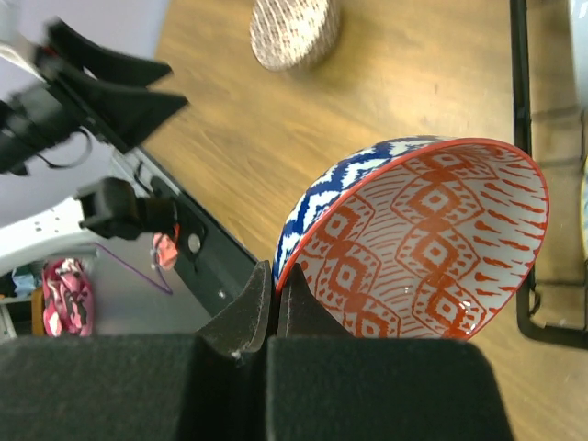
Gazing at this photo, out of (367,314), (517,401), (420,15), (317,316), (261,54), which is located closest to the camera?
(317,316)

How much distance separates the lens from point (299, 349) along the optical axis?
0.111 feet

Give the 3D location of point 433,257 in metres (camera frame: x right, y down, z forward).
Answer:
(0.069, 0.018, 0.182)

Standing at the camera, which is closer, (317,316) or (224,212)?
(317,316)

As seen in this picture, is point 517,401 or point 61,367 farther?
point 517,401

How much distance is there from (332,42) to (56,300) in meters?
0.883

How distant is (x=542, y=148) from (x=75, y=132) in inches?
17.39

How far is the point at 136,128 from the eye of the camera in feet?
1.199

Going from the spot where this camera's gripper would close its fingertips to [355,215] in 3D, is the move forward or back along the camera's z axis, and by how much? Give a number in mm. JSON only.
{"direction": "forward", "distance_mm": 20}

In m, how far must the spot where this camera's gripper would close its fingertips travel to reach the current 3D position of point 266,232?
0.345

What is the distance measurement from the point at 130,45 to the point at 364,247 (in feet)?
2.381

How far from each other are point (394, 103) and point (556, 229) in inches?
7.46

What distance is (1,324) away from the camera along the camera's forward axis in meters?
0.937

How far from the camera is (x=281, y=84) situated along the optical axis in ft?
1.567

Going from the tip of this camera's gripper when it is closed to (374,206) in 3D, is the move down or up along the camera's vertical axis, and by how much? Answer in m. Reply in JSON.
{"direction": "up", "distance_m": 0.027}

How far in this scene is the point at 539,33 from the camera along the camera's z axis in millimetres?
292

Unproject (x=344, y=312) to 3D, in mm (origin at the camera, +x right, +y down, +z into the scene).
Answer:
(24, 45, 181)

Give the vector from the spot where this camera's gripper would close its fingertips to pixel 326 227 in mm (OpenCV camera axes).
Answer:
(20, -17, 16)

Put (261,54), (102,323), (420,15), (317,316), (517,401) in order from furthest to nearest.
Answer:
(102,323), (261,54), (420,15), (517,401), (317,316)

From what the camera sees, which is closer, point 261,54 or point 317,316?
point 317,316

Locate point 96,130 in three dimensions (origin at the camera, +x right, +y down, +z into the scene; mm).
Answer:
(-195, -90, 349)

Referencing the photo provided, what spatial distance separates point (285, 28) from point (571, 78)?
30.9 cm

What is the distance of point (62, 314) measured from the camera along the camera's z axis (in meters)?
0.864

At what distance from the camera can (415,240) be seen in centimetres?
18.1

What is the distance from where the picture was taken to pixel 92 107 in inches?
13.04

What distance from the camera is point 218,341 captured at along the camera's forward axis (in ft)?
0.238

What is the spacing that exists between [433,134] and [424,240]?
204 millimetres
